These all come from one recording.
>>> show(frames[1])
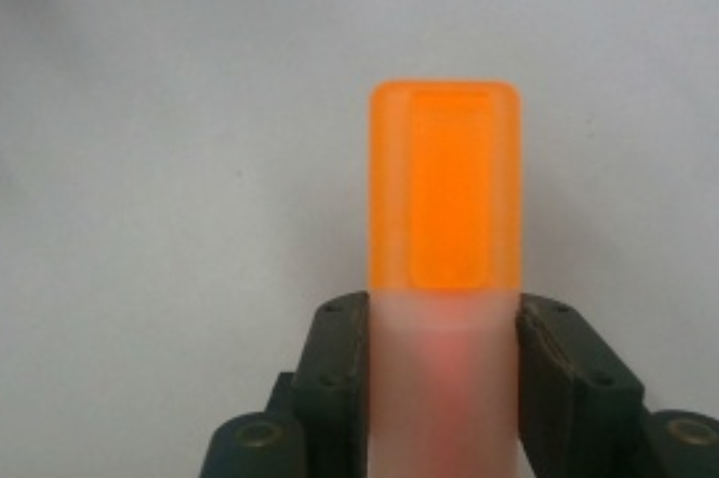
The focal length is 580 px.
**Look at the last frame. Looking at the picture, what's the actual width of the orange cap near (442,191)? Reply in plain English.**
The breadth of the orange cap near (442,191) is about 2.2 cm.

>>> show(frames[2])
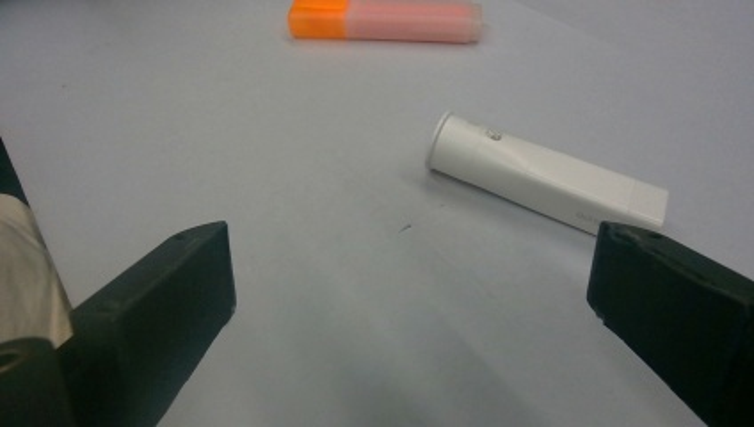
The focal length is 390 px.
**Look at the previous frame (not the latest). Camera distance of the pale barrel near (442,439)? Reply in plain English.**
The pale barrel near (442,439) sits 8.6 cm from the camera.

